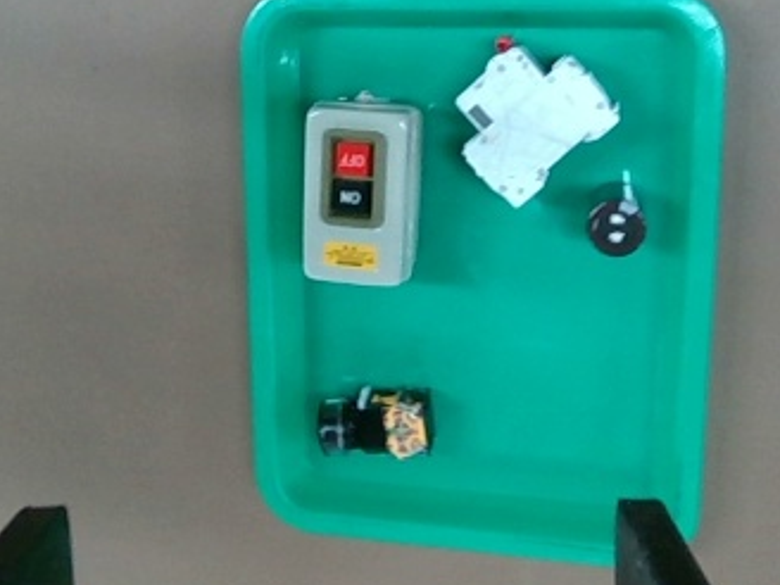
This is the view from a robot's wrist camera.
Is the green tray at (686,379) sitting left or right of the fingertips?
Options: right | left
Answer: right
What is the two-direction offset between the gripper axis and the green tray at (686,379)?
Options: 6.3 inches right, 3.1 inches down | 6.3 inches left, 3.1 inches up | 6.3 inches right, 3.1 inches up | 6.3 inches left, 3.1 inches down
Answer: 6.3 inches right, 3.1 inches down
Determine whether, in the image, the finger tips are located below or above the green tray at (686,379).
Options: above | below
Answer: below
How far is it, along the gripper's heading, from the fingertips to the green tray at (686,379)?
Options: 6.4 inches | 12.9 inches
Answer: 12.9 inches
